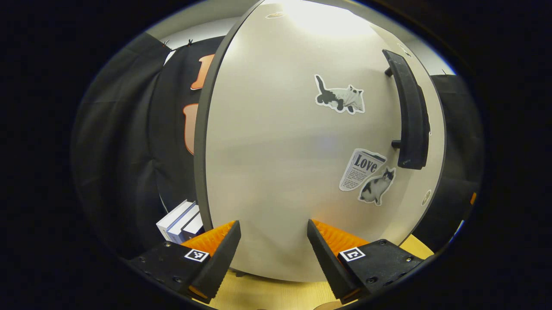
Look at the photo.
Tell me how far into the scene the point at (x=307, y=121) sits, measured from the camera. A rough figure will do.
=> 0.14m
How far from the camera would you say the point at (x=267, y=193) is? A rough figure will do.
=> 0.16m
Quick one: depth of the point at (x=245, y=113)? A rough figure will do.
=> 0.15m
